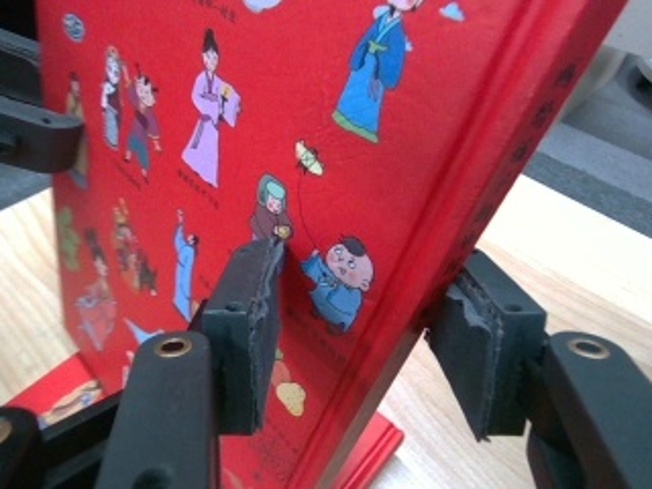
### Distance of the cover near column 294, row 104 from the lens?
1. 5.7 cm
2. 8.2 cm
2

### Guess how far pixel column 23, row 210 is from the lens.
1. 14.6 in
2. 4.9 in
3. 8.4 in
1

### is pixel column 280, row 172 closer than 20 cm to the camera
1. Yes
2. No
1

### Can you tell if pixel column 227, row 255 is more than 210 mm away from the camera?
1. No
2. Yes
1

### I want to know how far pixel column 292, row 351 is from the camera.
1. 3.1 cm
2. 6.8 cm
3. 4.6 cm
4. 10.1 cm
4

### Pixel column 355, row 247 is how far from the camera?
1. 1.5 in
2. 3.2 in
2

